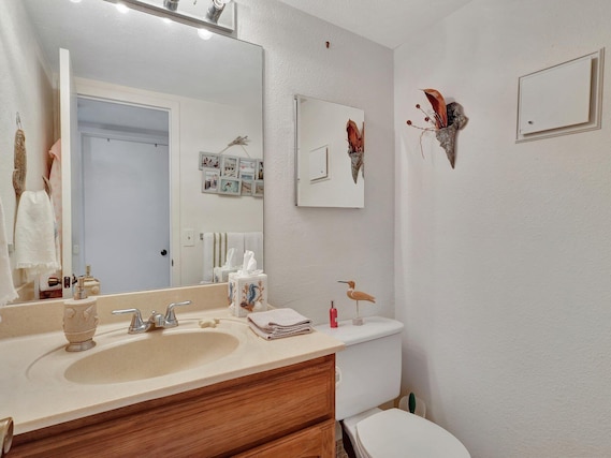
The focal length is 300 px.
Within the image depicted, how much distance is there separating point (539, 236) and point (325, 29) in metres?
1.31

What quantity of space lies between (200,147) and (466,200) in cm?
118

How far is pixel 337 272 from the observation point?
155 centimetres

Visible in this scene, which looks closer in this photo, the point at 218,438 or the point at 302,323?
the point at 218,438

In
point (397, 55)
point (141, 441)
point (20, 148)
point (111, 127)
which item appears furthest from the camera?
point (397, 55)

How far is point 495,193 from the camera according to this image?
1.29 meters

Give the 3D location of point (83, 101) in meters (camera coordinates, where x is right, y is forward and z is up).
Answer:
(-0.75, 1.01, 0.43)

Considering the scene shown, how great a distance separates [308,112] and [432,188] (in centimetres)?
72

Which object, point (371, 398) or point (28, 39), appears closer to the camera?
point (28, 39)

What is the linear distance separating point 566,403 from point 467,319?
0.41 metres

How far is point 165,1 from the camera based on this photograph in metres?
1.11

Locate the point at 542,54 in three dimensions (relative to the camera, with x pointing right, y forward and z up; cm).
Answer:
(88, 114, 65)

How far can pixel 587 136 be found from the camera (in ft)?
3.41

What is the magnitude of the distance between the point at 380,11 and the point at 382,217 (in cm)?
99

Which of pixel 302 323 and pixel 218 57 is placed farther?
pixel 218 57

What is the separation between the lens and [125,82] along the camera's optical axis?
1.07 meters

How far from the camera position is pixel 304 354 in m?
0.83

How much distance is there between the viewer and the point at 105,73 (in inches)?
40.9

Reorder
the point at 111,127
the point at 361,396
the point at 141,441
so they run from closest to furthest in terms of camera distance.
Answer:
the point at 141,441 < the point at 111,127 < the point at 361,396

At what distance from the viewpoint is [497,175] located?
4.20ft

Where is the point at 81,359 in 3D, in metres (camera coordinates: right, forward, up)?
(-0.60, 0.81, -0.35)

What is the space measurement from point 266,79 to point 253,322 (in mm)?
1017

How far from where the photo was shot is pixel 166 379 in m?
0.68
